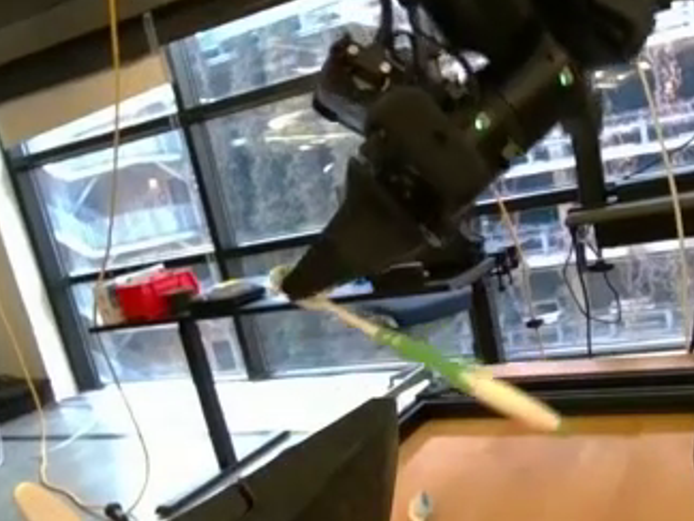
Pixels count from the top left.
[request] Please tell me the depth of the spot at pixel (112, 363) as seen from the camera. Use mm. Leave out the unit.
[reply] 4851
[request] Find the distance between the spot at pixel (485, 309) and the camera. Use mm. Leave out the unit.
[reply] 2333
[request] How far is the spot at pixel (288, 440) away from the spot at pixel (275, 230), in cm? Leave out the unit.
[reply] 125.8
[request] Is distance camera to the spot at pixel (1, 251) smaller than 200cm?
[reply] nope
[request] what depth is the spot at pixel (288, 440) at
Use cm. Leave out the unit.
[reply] 341.3
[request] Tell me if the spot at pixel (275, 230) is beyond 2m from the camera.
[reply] yep
